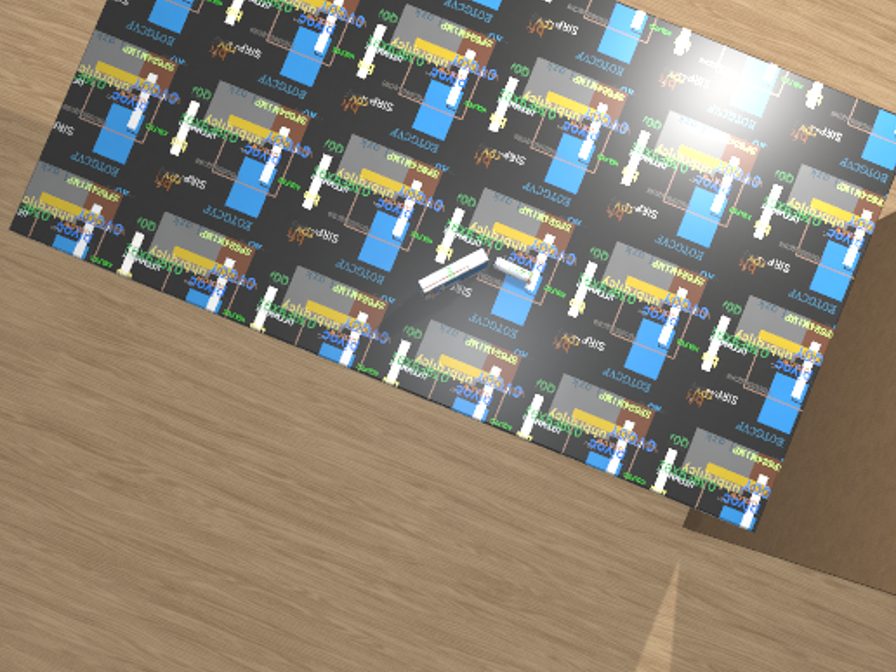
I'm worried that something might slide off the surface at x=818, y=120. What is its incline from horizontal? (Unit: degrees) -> 0
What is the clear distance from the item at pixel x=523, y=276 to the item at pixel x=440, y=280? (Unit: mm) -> 8
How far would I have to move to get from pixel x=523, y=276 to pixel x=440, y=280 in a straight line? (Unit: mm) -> 113
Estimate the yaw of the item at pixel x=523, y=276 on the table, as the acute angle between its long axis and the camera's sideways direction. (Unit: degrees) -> 25
